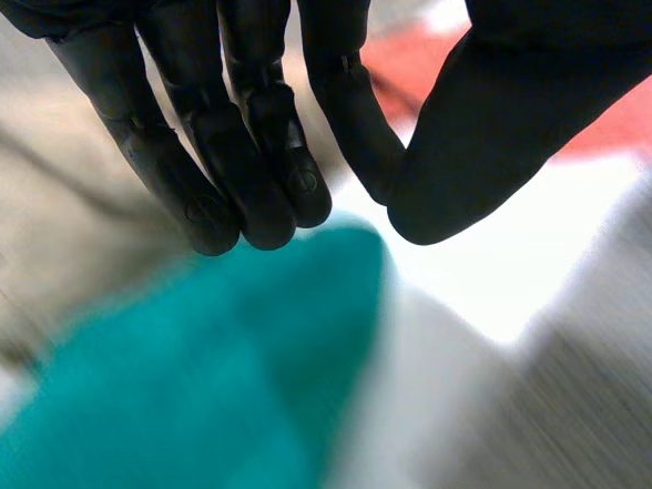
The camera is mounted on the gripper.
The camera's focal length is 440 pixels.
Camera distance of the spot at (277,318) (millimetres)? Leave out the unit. 251
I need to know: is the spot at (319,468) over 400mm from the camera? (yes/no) No.
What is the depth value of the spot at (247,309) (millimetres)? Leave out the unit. 257
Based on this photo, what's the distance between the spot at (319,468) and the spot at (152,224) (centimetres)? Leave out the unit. 21
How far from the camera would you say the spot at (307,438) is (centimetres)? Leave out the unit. 20
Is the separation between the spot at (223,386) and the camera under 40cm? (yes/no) Yes.
